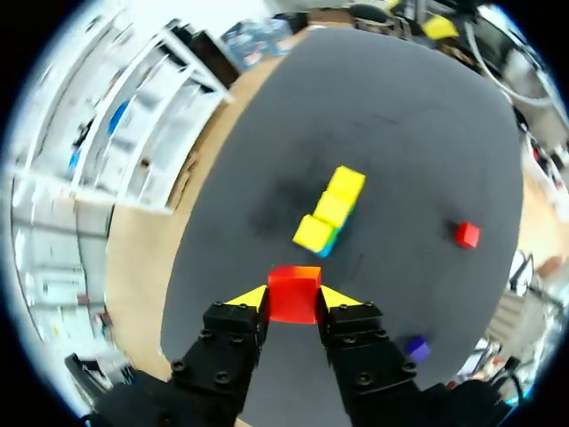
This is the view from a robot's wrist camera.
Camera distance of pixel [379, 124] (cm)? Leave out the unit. 28.2
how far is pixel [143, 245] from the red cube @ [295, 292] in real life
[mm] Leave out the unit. 2135
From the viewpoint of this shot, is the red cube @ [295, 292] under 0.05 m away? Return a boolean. False
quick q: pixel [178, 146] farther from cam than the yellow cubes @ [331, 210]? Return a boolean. True
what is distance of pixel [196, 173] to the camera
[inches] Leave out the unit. 53.3
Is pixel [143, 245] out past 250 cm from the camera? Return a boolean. False
